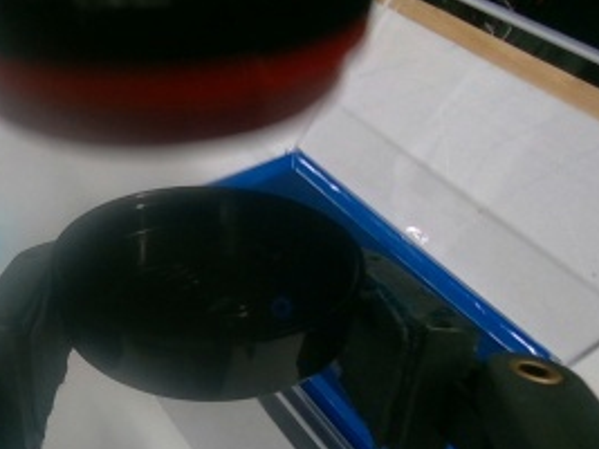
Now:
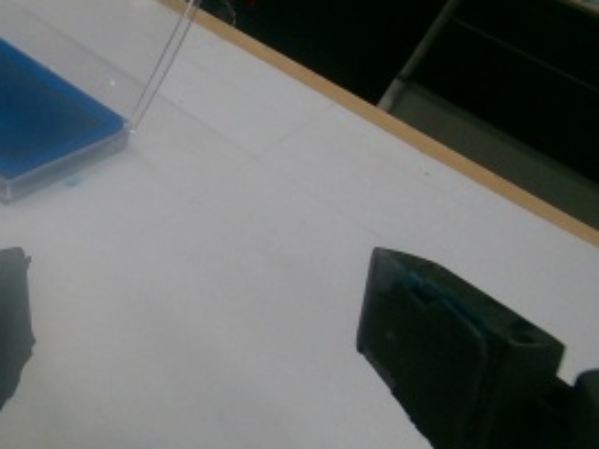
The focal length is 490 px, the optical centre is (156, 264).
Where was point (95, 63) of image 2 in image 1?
[450, 201]
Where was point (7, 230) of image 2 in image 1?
out of view
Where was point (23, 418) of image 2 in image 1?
out of view
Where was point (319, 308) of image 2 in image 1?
out of view
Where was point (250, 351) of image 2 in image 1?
out of view
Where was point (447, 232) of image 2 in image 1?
out of view
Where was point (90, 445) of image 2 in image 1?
out of view
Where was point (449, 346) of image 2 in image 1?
on the gripper
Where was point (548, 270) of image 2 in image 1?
out of view
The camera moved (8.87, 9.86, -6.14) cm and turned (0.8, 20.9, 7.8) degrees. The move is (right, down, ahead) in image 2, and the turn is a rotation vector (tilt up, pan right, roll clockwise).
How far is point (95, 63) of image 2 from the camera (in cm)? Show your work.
Match in image 1: (450, 201)
Lens distortion: small
With the camera's turn undone = (450, 201) rotated by (-0.8, -20.9, -7.8) degrees = (234, 192)
Disparity in x = 234 − 95 = 139 px
Pixels from centre = 234 − 156 = 78 px
Depth = (focal length × move right − pixels from centre × move ahead) ÷ disparity = (490 × 8.87 − 78 × (-6.14)) ÷ 139 = (4346.3 − (-478.92)) ÷ 139 = 4825.22 ÷ 139 = 34.7 cm
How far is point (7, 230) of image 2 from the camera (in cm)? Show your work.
Match in image 1: out of view, so can't triangulate
Depth by eye ≈ 20.9 cm
